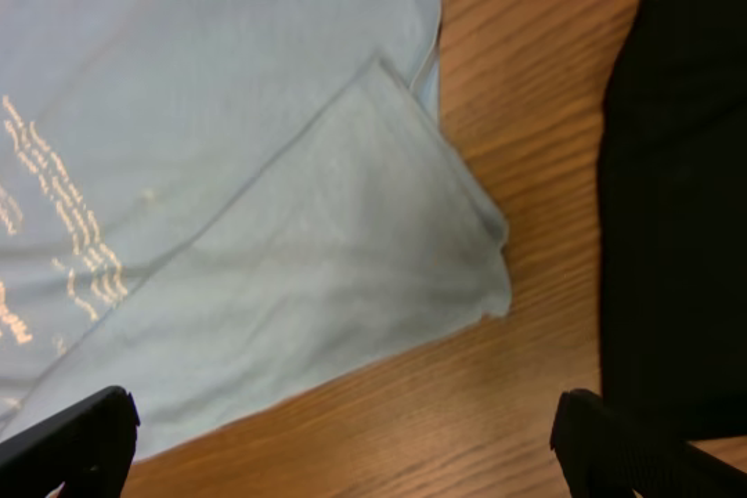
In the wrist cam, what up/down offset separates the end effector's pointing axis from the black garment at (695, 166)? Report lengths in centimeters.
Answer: I'd say 1.6 centimetres up.
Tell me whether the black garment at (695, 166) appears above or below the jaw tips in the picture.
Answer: In the picture, the black garment at (695, 166) is above the jaw tips.
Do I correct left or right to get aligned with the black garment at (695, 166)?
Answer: Right.
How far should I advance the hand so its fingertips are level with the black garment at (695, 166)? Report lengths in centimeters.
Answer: Around 14.7 centimetres to go.
